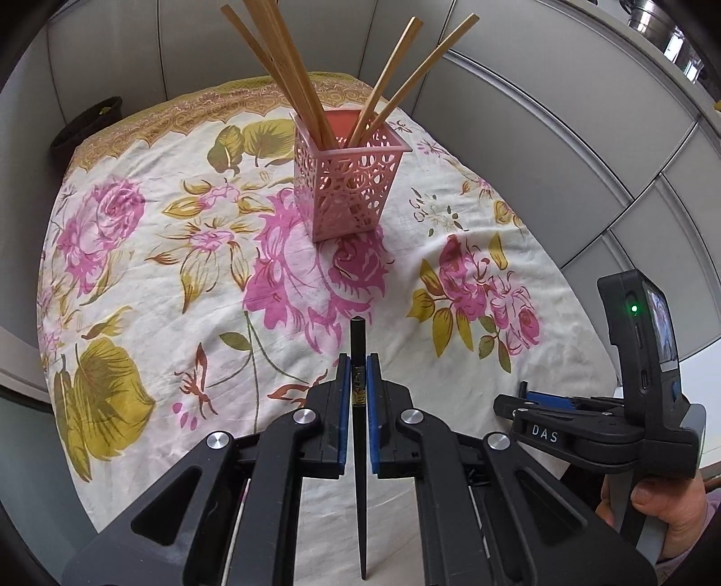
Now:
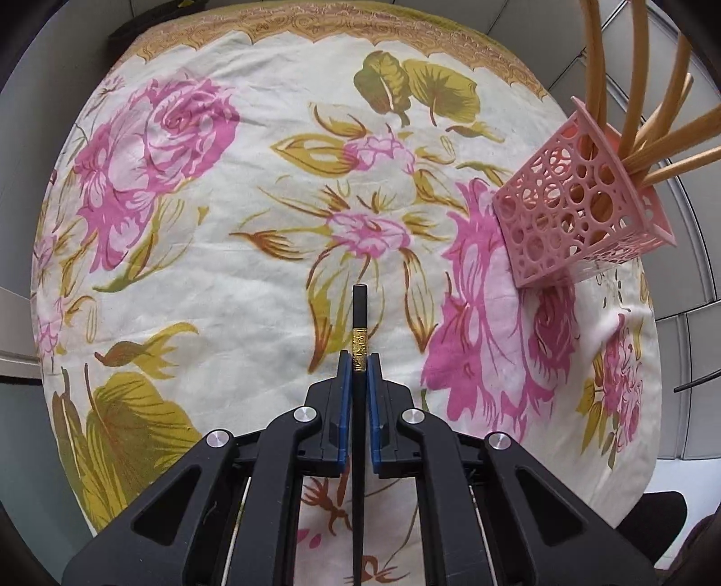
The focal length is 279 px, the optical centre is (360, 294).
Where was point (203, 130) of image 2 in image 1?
[127, 211]
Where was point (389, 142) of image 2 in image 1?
[225, 188]
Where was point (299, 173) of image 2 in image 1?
[175, 221]
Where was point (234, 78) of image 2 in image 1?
[140, 175]
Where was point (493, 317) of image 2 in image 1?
[292, 263]
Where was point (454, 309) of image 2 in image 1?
[262, 265]
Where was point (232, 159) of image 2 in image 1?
[143, 223]
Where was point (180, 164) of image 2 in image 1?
[118, 233]
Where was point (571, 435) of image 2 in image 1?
[411, 337]
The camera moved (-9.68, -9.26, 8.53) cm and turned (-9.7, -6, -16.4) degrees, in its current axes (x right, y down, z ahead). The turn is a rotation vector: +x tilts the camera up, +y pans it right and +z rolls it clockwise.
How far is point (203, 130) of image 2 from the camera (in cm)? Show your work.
Match in image 1: (127, 211)
Lens distortion: too large to triangulate
Depth ~ 13.8 cm
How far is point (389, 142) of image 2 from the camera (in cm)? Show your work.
Match in image 1: (225, 188)
Lens distortion: too large to triangulate
Depth ~ 16.6 cm
